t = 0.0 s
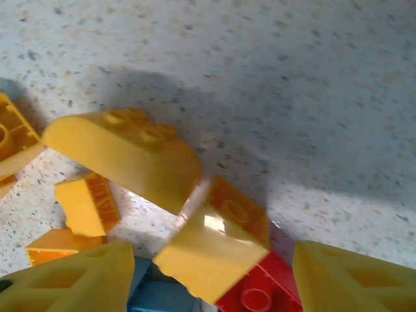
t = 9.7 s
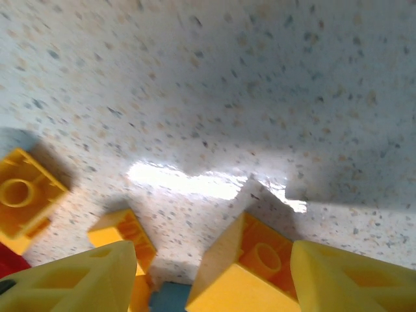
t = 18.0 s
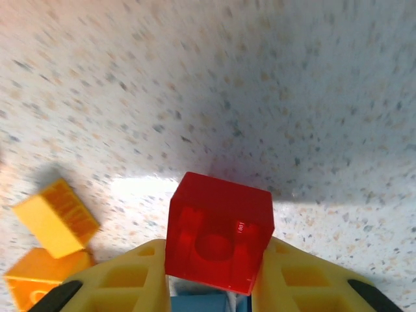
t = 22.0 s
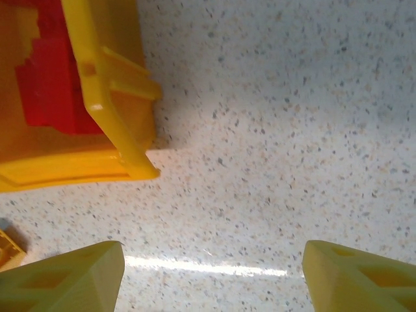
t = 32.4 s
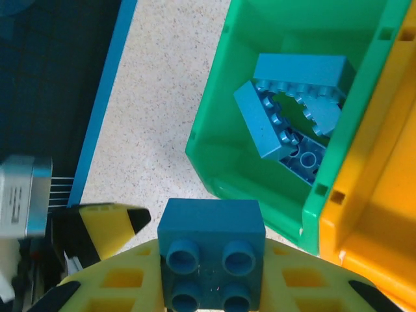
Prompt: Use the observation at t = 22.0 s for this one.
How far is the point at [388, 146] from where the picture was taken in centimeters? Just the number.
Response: 15.2

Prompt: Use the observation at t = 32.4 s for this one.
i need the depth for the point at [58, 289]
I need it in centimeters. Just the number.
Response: 6.0

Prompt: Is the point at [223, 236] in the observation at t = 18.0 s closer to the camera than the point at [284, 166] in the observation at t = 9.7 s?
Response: yes

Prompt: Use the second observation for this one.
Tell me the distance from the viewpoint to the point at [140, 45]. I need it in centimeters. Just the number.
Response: 9.7

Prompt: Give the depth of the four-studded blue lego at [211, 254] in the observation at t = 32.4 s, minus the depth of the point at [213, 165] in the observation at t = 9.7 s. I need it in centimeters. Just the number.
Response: -3.6

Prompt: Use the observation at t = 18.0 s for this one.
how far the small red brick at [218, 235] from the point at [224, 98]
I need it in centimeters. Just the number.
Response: 4.9

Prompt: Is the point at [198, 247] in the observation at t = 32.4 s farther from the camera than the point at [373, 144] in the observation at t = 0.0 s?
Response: no

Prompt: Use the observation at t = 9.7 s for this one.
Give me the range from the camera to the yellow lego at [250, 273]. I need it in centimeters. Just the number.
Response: 9.1

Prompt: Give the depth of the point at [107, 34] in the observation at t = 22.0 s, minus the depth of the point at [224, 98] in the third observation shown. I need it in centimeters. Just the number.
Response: 2.5

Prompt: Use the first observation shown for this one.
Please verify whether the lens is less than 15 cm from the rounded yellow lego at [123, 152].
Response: yes

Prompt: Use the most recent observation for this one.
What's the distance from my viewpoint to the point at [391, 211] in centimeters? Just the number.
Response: 18.4

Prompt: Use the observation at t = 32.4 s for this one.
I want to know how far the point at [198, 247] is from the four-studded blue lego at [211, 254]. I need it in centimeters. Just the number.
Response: 0.4

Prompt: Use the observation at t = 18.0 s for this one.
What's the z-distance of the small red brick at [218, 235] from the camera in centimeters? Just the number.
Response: 7.7

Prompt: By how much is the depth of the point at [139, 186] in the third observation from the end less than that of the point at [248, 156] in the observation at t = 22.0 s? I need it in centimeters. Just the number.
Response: 5.6

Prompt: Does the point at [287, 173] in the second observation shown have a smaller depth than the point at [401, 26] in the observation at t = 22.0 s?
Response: yes

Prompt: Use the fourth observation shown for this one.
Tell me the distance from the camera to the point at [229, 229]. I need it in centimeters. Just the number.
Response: 18.1

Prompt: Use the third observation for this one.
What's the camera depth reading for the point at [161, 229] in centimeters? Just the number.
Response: 12.4

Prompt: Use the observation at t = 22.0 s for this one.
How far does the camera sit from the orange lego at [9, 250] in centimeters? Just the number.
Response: 21.6

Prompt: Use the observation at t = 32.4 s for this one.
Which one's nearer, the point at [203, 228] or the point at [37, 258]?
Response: point at [203, 228]

